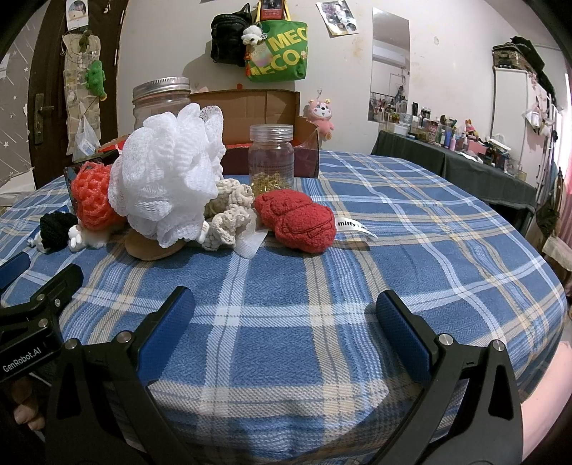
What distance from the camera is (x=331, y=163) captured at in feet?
1.24

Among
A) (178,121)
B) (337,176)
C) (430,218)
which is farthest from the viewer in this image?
(337,176)

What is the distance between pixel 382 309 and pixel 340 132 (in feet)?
4.53

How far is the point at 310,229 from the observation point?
13.7 centimetres

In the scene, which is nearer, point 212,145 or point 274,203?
point 212,145

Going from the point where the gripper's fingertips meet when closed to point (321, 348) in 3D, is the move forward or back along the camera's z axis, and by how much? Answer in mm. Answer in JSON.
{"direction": "back", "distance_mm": 45}

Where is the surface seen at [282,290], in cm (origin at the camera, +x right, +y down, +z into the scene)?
(-0.1, 3.4, 11.7)

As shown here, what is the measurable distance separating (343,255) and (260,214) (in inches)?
2.63

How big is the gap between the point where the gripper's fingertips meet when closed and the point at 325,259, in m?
0.03

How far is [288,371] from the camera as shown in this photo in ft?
0.25

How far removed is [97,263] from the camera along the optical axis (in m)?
0.12

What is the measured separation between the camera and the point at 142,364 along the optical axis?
0.05 m

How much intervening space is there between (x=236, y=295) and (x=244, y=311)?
12mm

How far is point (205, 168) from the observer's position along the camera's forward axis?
0.350 ft

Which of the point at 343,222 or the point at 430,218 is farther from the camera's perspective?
the point at 430,218

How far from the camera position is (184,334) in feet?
0.28

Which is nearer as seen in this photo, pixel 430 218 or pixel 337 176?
pixel 430 218

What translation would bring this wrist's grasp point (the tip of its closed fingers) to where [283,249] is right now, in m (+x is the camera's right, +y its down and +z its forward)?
(-0.002, -0.022, 0.020)

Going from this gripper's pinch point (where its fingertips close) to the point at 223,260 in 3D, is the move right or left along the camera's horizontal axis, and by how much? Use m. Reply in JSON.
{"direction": "left", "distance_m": 0.040}

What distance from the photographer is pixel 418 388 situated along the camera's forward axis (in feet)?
0.20

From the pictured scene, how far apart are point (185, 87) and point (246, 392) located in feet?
0.70

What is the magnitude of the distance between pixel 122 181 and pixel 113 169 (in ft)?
0.06

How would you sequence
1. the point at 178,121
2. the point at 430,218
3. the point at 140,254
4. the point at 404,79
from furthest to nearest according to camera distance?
the point at 404,79 > the point at 430,218 > the point at 140,254 > the point at 178,121

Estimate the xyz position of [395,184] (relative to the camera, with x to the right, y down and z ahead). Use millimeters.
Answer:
(172, -67, 305)

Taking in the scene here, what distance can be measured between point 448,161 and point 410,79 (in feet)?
2.78

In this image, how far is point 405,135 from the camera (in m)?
1.17

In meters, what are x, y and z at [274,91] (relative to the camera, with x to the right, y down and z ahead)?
(-0.022, -0.320, 0.444)
